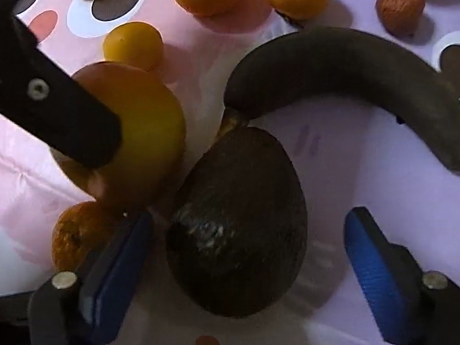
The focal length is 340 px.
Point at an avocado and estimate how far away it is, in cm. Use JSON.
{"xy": [236, 234], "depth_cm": 11.0}
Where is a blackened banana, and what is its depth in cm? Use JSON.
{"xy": [323, 59], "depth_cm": 16.2}
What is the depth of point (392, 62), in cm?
15.7
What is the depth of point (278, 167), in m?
0.132
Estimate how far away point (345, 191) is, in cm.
16.1
